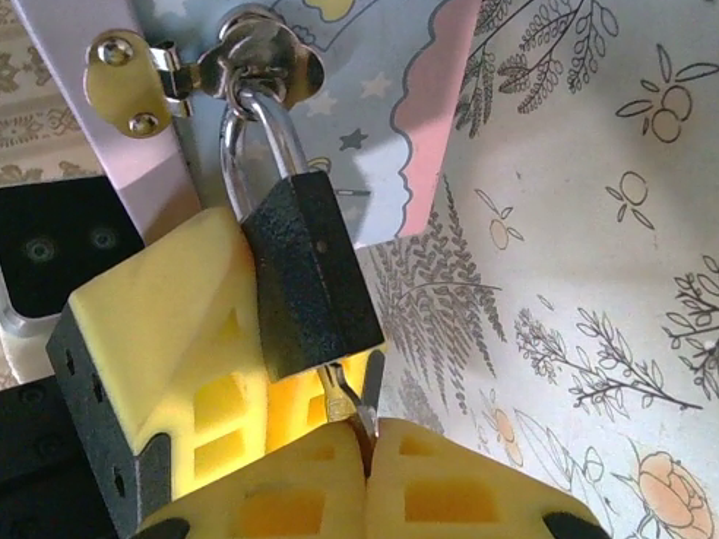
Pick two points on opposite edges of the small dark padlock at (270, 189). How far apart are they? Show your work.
Actual span ≈ 4.7 cm
Endpoints: (238, 92), (328, 362)
Span in pixels = √((328 - 238)² + (362 - 92)²) = 285 px
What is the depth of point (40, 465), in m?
0.130
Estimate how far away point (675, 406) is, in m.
0.094
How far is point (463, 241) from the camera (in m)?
0.164
